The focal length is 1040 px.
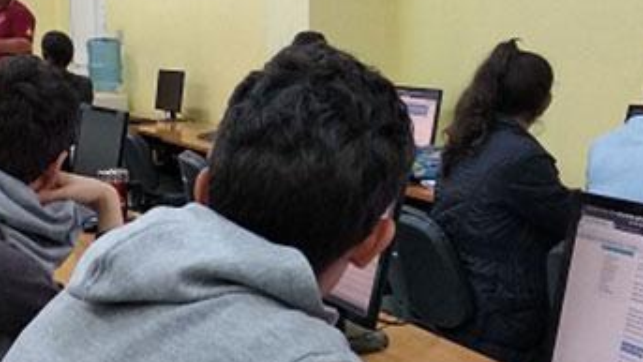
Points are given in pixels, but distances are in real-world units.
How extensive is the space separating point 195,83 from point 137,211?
2.26 m

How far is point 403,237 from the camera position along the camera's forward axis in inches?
105

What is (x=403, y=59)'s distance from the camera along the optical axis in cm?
513

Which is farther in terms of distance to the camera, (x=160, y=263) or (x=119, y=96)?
(x=119, y=96)

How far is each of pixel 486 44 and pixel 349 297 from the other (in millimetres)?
2774

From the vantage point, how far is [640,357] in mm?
1365

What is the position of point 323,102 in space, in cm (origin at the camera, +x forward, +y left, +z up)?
(92, 0, 7)

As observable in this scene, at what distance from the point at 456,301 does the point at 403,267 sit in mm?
174

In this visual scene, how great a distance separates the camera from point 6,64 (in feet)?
6.03

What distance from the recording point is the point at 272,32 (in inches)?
207

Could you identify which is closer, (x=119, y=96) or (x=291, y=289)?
(x=291, y=289)

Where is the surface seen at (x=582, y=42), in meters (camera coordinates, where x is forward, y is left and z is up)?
(4.02, -1.00, 0.53)

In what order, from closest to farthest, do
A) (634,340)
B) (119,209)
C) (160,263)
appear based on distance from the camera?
1. (160,263)
2. (634,340)
3. (119,209)

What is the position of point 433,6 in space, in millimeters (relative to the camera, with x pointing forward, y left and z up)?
(4850, -521, 813)

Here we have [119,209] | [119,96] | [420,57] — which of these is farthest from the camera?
[119,96]

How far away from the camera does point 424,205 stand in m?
3.86

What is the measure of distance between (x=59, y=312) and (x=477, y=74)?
1.96 metres

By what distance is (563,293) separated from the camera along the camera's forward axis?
148 cm

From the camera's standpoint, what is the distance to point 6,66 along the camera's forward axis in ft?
6.01

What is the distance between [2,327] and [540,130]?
3064 millimetres

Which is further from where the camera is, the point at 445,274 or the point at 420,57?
the point at 420,57

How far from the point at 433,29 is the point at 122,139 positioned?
1.91 metres

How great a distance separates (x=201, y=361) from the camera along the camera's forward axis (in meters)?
0.78
